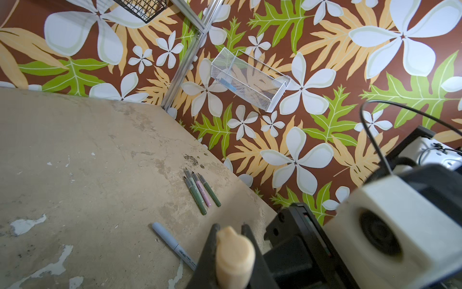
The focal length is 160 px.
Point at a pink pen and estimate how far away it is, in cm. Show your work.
Location: (195, 175)
Opposite edges: (194, 172), (209, 206)
Size in pixels = √((209 - 194)² + (206 - 172)²) = 37 px
Real size ≈ 11.1 cm
Distance from the camera = focal length · real size / size in pixels = 160 · 11.1 / 37 = 48.0 cm
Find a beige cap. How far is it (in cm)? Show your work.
Location: (234, 260)
Opposite edges: (215, 257), (255, 257)
Size in pixels = 255 - 215 = 40 px
Real size ≈ 1.6 cm
Distance from the camera = focal length · real size / size in pixels = 160 · 1.6 / 40 = 6.4 cm
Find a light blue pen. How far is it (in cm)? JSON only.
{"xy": [162, 233], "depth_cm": 29.9}
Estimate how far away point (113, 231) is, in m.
0.26
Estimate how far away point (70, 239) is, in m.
0.23
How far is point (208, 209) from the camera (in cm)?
43.1
